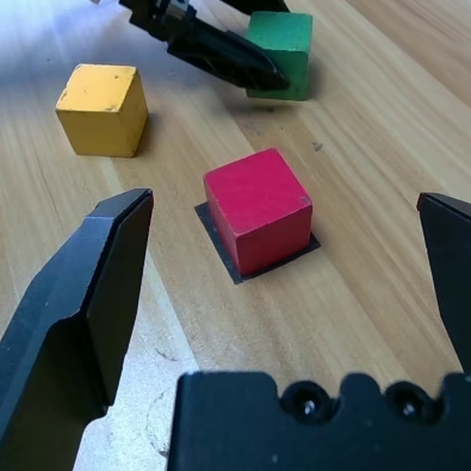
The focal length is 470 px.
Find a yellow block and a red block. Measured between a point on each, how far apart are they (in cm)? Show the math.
Yellow block: pixel (104, 107), depth: about 26.6 cm
Red block: pixel (255, 204), depth: about 22.0 cm
Gap across the image: about 10.0 cm
Depth gap = 26.6 - 22.0 = 4.6 cm
Total distance = sqrt(gap across the image^2 + depth gap^2) = sqrt(10.0^2 + 4.6^2) = 11.0 cm
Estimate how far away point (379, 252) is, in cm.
24.1
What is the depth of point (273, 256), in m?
0.24
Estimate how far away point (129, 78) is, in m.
0.28
